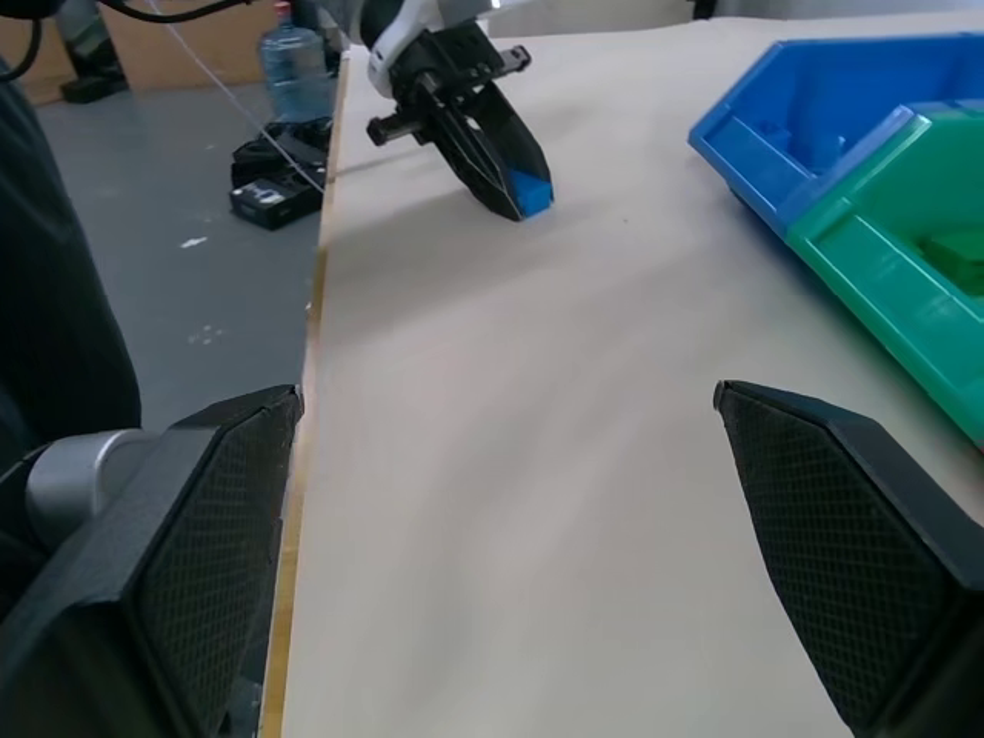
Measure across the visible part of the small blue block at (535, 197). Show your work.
True size ≈ 2.1 cm
Opposite edges: (529, 175), (540, 212)
Size in pixels = √((540 − 529)² + (212 − 175)²) = 39 px
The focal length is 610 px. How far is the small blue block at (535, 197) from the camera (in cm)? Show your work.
Distance from the camera = focal length × true size / size in pixels = 610 × 2.1 / 39 = 32.8 cm
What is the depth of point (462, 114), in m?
0.319
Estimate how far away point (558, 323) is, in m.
0.265
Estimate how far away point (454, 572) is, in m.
0.176
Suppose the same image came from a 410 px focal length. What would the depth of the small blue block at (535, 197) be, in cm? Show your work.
Distance from the camera = focal length × true size / size in pixels = 410 × 2.1 / 39 = 22.1 cm
